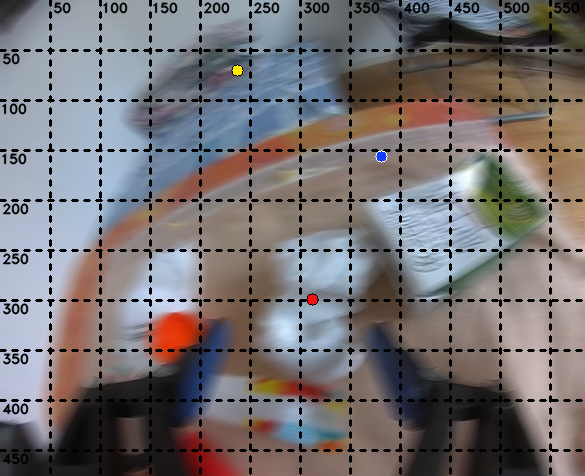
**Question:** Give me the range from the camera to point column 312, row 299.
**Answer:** 13.9 centimeters

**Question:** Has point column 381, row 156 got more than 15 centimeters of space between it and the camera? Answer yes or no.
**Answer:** yes

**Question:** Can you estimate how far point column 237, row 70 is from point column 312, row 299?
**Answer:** 117.8 centimeters

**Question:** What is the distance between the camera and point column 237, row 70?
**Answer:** 93.9 centimeters

